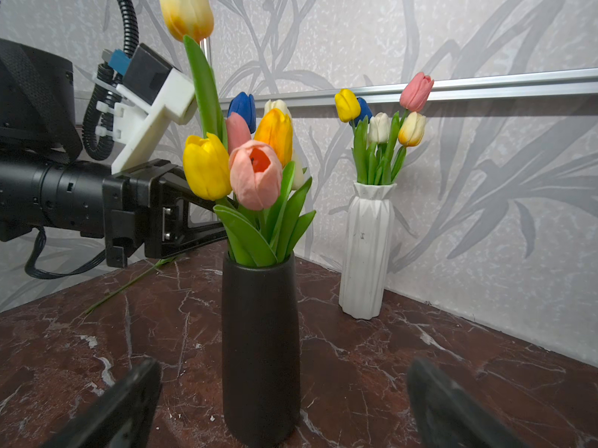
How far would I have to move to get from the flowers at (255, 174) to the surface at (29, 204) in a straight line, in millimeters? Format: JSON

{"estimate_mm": 179}

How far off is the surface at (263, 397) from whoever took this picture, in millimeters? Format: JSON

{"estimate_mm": 261}

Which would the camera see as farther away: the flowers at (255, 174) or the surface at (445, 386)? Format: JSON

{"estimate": "flowers at (255, 174)"}

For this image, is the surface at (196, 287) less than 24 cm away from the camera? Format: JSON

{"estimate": false}

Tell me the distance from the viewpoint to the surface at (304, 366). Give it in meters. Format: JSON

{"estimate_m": 0.391}

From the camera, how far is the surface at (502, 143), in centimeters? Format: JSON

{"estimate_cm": 46.1}

